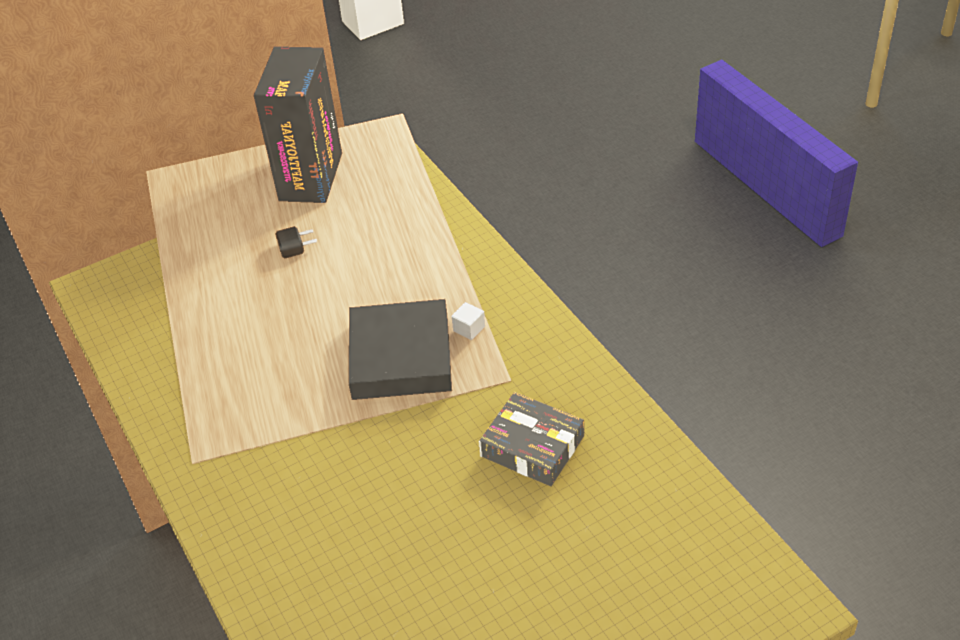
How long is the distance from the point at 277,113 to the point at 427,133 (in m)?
1.612

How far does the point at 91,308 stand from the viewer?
58.79 inches

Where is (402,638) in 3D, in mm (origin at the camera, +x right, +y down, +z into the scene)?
(-72, 297, 1163)

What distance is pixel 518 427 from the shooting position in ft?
4.237

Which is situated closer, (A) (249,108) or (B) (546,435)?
(B) (546,435)

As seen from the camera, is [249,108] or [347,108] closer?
[249,108]

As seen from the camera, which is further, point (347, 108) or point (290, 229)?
point (347, 108)

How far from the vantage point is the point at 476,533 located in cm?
123.9

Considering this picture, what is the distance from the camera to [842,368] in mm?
2487

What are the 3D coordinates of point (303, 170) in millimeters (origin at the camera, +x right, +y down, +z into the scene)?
(-221, -187, 1560)

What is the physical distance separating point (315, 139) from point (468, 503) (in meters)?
0.522

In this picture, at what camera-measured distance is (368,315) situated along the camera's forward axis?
1413 mm

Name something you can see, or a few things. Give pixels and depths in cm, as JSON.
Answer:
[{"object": "box", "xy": [532, 438], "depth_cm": 128.0}]

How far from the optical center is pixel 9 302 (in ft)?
9.082

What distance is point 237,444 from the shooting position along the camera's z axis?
133.3cm

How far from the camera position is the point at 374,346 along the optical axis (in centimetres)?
138.0

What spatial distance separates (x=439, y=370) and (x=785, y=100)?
79.19 inches

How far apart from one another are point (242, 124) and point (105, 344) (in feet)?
1.738
